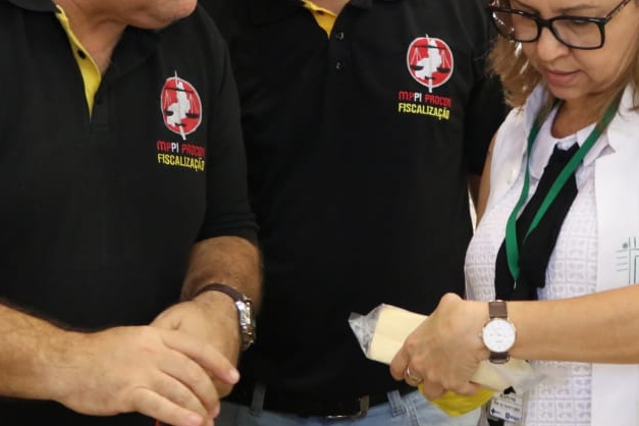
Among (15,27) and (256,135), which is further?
(256,135)

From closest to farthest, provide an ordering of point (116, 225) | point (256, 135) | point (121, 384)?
point (121, 384) → point (116, 225) → point (256, 135)

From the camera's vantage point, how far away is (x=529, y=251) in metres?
2.07

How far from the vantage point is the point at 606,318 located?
1868 millimetres

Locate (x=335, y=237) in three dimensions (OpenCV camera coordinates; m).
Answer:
(0.03, 0.05, 2.50)

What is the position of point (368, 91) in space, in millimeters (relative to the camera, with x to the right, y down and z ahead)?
(93, -233, 2486)

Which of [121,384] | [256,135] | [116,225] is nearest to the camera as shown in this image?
[121,384]

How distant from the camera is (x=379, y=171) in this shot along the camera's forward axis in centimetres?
249

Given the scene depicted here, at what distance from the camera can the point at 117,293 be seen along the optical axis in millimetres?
2123

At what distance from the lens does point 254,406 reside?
2.58m

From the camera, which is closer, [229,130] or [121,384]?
[121,384]

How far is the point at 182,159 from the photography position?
7.24 feet

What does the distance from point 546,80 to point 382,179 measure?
0.46 m

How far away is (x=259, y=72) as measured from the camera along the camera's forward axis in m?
2.52

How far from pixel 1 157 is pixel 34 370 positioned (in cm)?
37

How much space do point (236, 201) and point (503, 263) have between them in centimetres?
52

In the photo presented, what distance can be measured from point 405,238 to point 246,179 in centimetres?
34

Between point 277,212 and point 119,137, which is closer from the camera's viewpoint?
point 119,137

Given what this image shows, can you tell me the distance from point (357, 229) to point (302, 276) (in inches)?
5.5

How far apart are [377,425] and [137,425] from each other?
512 mm

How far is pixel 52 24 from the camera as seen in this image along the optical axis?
2.09 m

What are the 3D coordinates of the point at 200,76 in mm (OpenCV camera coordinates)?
(-210, -239, 2284)

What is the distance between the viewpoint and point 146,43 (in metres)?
2.20
